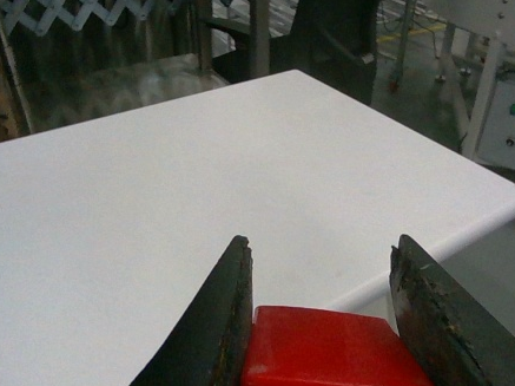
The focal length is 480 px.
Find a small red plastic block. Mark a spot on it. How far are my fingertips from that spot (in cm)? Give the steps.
Where the fingertips would meet: at (315, 265), depth ≈ 10.1 cm
Small red plastic block: at (323, 370), depth ≈ 7.4 cm
Ahead = object depth - fingertip depth = 7.4 - 10.1 = -2.7 cm
Right of the fingertips ≈ -0.1 cm
Down from the fingertips ≈ 1.1 cm
Total distance = √(ahead² + right² + down²) = √((-2.7)² + (-0.1)² + 1.1²) = 2.9 cm
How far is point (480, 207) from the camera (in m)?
0.558
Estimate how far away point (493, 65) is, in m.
1.602
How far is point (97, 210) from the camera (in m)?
0.544
